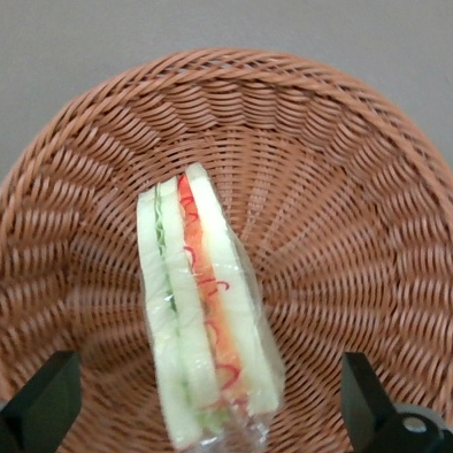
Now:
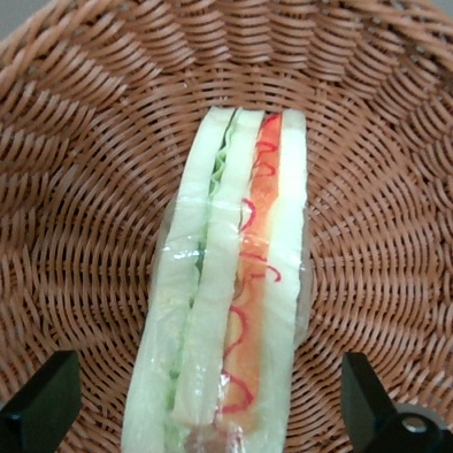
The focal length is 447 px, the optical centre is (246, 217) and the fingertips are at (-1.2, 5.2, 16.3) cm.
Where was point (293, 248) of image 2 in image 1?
[229, 261]
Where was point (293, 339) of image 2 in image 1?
[254, 321]
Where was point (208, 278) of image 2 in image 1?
[182, 312]
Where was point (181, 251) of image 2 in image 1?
[157, 304]
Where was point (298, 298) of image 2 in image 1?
[247, 293]
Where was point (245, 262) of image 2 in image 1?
[202, 288]
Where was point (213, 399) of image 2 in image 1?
[214, 384]
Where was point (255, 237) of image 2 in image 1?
[202, 268]
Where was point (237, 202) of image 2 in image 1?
[180, 252]
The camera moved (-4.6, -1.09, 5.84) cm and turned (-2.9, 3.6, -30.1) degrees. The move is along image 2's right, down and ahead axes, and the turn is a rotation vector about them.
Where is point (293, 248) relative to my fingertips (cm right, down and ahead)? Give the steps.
In image 1: (229, 261)
Lens distortion: small
Without the rotation = (229, 261) rotated by (2.9, -3.6, 30.1) degrees = (188, 218)
Shift in x = 188 - 293 = -105 px
Pixels from centre = 188 - 246 = -58 px
Depth = (focal length · move right - pixels from centre · move ahead) / shift = (447 · (-4.6) - (-58) · 5.84) / (-105) = (-2056.2 - (-338.72)) / (-105) = -1717.48 / (-105) = 16.4 cm
Right of the camera = (x - centre x) · depth / focal length = (293 - 246) · 16.4 / 447 = 1.7 cm
Down from the camera = (y - centre y) · depth / focal length = (248 - 217) · 16.4 / 447 = 1.1 cm
Offset = (right, down, depth) - fingertips = (1.7, 1.1, 16.4) - (-1.2, 5.2, 16.3) = (2.9, -4.1, 0.1) cm
If I closed now, would that point be between the fingertips? no
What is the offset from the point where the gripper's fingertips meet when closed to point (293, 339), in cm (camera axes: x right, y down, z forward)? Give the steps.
In image 1: (254, 321)
Lens distortion: small
Without the rotation = (254, 321) rotated by (2.9, -3.6, 30.1) degrees = (180, 282)
Shift in x = 180 - 293 = -113 px
Pixels from centre = 180 - 246 = -66 px
Depth = (focal length · move right - pixels from centre · move ahead) / shift = (447 · (-4.6) - (-66) · 5.84) / (-113) = (-2056.2 - (-385.44)) / (-113) = -1670.76 / (-113) = 14.8 cm
Right of the camera = (x - centre x) · depth / focal length = (293 - 246) · 14.8 / 447 = 1.6 cm
Down from the camera = (y - centre y) · depth / focal length = (339 - 217) · 14.8 / 447 = 4.0 cm
Offset = (right, down, depth) - fingertips = (1.6, 4.0, 14.8) - (-1.2, 5.2, 16.3) = (2.8, -1.2, -1.5) cm
If I closed now, would that point be between the fingertips? maybe
